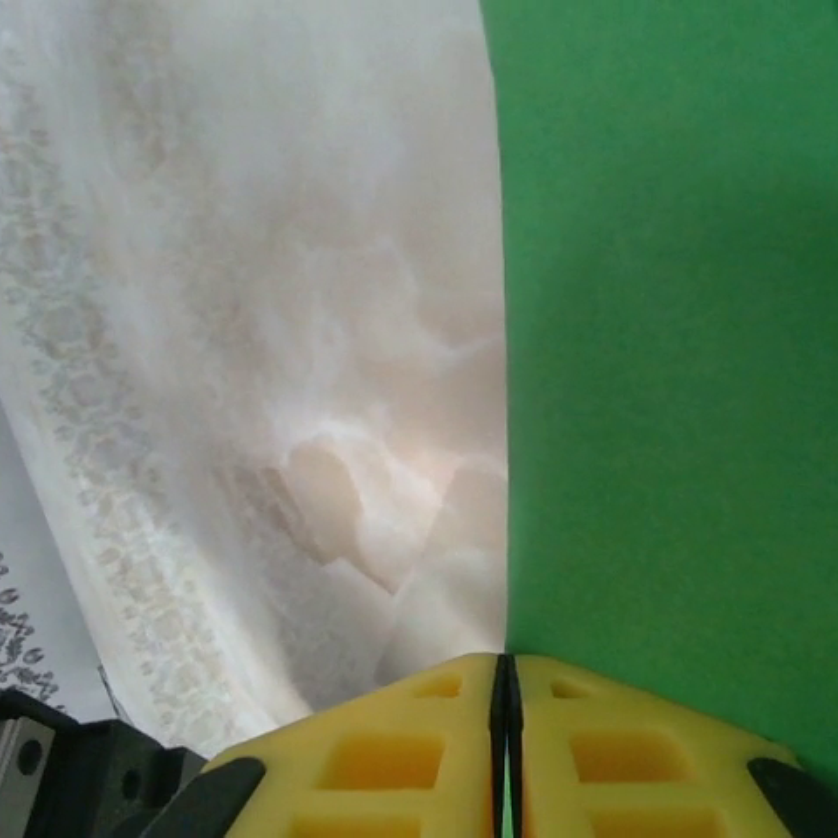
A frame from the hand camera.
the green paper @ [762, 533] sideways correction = Right: 2 centimeters
